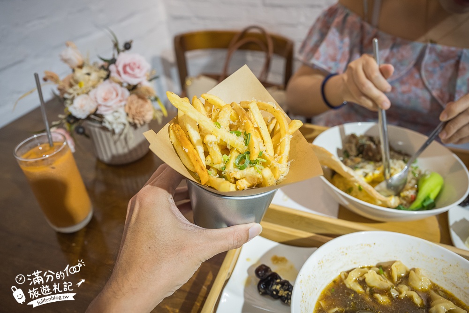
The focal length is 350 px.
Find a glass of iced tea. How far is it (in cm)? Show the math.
Position in the image: (55, 181)
Edge pixels: (33, 135), (78, 229)
Size in the image = √((78 − 33)² + (229 − 135)²) = 104 px
Real size ≈ 13.1 cm
Distance from the camera = focal length × real size ÷ size in the image = 350 × 13.1 ÷ 104 = 44.1 cm
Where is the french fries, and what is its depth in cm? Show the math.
Position in the image: (232, 141)
Edge pixels: (171, 125), (287, 156)
Size in the image = √((287 − 171)² + (156 − 125)²) = 120 px
Real size ≈ 12.0 cm
Distance from the camera = focal length × real size ÷ size in the image = 350 × 12.0 ÷ 120 = 35.0 cm
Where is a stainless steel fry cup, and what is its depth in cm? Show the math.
Position in the image: (227, 207)
Edge pixels: (191, 205), (268, 207)
Size in the image = √((268 − 191)² + (207 − 205)²) = 77 px
Real size ≈ 7.7 cm
Distance from the camera = focal length × real size ÷ size in the image = 350 × 7.7 ÷ 77 = 35.0 cm
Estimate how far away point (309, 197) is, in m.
0.504
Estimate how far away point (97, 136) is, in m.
0.525
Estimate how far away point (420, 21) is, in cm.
63.3
